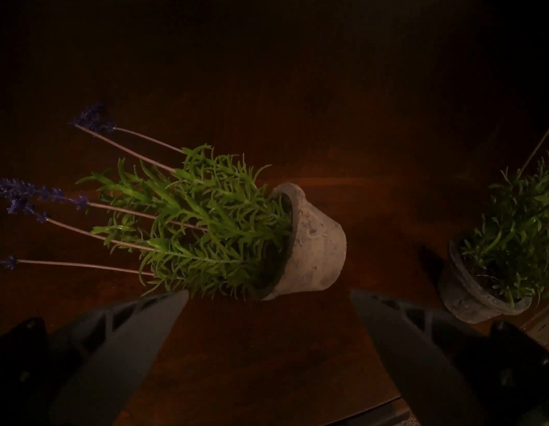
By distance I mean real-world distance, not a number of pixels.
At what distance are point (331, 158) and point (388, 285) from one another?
18.7 cm

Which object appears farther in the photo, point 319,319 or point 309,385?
point 319,319

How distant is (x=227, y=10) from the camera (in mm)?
203

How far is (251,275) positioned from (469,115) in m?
0.424

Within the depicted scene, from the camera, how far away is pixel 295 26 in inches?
8.92

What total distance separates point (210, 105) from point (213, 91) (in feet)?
0.053

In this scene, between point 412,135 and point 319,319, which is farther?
point 412,135

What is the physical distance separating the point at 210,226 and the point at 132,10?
0.200 metres

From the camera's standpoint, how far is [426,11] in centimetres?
23.6

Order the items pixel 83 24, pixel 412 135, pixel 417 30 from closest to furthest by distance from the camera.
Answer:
pixel 83 24, pixel 417 30, pixel 412 135

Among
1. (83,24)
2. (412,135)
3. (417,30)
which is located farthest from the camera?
(412,135)

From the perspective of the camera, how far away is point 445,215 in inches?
14.34

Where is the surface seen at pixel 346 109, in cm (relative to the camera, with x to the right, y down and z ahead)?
(8.9, -12.9, 30.7)

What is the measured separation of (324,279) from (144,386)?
157 millimetres

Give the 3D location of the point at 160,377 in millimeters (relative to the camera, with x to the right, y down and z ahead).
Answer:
(-83, 120, 162)

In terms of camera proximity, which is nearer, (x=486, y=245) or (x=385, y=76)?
(x=486, y=245)

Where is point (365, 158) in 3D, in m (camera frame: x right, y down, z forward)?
(0.137, -0.081, 0.371)

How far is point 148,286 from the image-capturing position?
0.696 feet

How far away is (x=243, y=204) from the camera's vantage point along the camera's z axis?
16.4 cm

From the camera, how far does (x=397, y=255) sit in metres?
0.287

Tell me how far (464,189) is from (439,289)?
0.287m

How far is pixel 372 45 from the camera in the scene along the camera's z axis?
256 millimetres

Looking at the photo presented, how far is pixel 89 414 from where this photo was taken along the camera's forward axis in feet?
0.161
